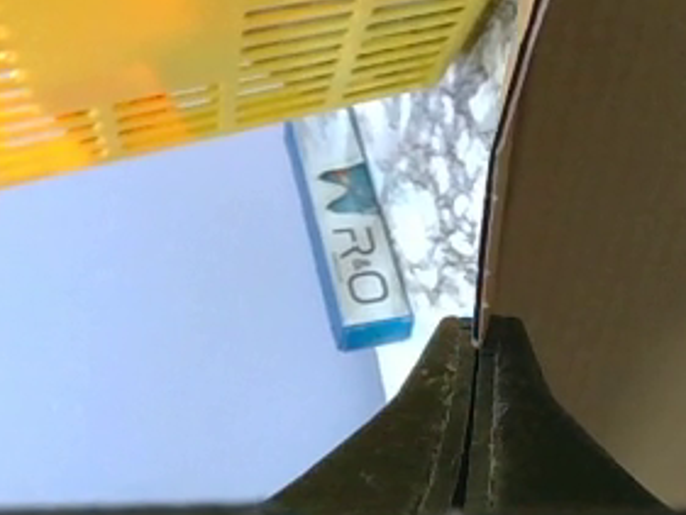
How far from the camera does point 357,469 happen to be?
0.091 m

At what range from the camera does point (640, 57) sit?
13.5 cm

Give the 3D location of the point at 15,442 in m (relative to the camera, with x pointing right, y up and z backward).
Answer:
(-0.245, -0.141, -0.795)

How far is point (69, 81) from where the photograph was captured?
14.24 inches

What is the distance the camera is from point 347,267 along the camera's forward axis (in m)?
0.672

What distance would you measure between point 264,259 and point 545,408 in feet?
2.455

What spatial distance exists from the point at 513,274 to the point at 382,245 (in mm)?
523

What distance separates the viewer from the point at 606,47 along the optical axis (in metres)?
0.134

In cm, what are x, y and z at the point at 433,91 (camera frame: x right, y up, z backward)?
(5.0, 9.1, -52.2)

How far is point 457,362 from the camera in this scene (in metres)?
0.124

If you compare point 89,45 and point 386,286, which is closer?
point 89,45

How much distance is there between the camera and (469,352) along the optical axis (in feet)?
0.419

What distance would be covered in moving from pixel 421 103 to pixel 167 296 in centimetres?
35.4

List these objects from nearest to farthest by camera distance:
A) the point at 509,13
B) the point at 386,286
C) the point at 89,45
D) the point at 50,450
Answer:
the point at 89,45 → the point at 509,13 → the point at 386,286 → the point at 50,450

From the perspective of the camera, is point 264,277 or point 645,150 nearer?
point 645,150

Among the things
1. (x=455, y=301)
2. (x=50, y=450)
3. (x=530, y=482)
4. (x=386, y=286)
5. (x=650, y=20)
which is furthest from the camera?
(x=50, y=450)

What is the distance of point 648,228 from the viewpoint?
0.158m

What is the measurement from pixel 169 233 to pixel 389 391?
0.745 feet

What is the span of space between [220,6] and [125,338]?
525 mm

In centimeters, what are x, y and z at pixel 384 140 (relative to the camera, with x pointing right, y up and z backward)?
(2.9, 8.0, -65.4)

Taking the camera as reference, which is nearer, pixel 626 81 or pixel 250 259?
pixel 626 81

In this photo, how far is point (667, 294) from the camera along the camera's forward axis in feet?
0.558

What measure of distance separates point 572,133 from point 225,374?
0.701m
